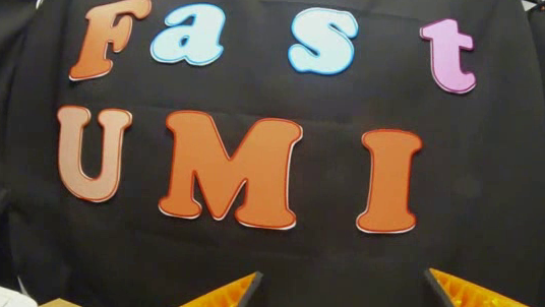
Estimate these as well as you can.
- the spot at pixel x=481, y=170 z-depth: 81.2cm
- the spot at pixel x=477, y=46 z-depth: 87.0cm
- the spot at pixel x=464, y=145 z-depth: 82.5cm
- the spot at pixel x=407, y=252 z-depth: 79.7cm
- the spot at pixel x=437, y=112 z-depth: 84.3cm
